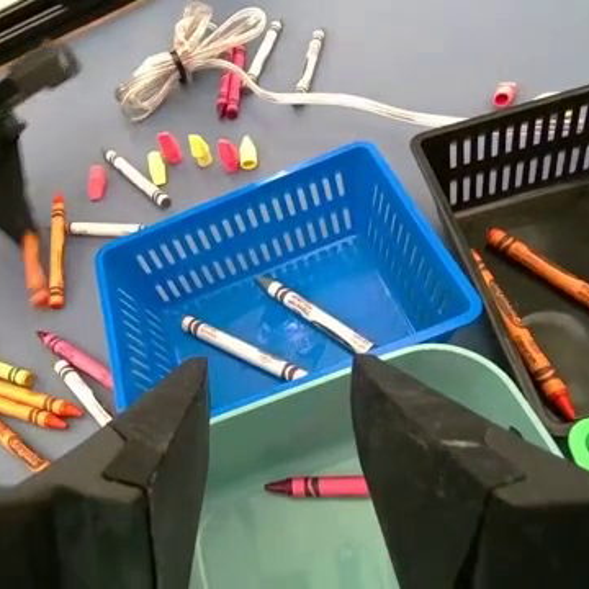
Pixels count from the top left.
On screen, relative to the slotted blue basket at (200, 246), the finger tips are lower.
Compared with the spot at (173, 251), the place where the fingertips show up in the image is lower.
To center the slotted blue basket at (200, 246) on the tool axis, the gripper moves 3 cm left and 2 cm down.
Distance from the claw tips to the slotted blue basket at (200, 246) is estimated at 18 cm.
